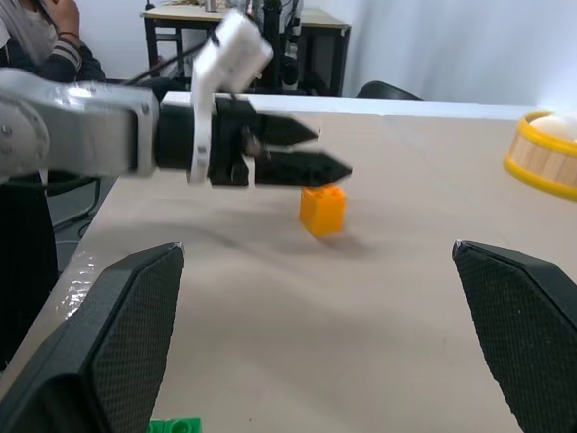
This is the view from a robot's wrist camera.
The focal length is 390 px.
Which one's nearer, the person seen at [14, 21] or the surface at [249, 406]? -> surface at [249, 406]
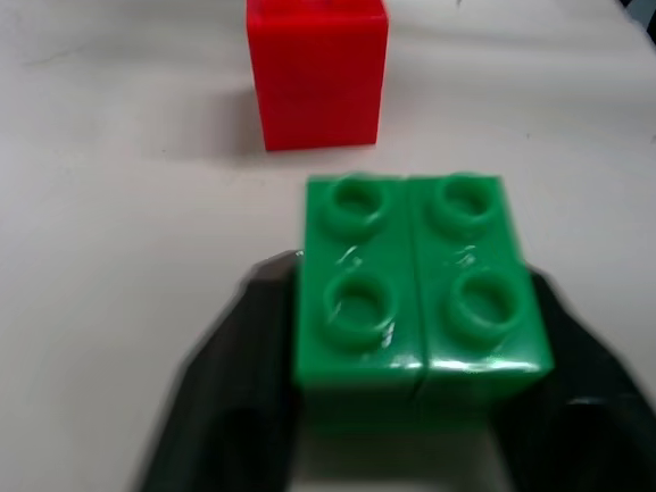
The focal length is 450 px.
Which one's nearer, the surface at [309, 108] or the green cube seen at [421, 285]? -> green cube seen at [421, 285]
